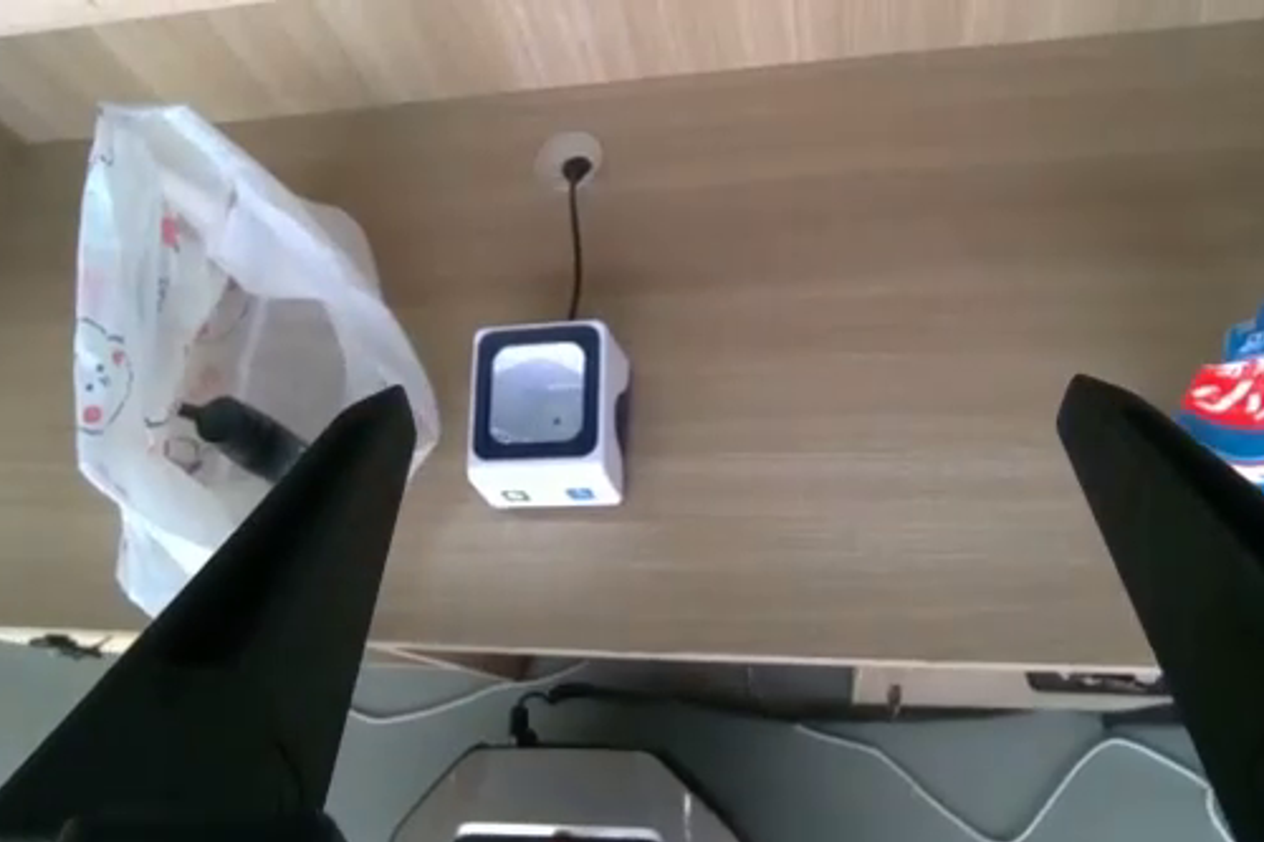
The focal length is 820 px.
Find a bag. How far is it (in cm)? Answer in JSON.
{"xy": [228, 302], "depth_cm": 66.9}
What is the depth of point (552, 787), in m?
1.07
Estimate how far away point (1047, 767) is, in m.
1.15
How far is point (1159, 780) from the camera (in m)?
1.13
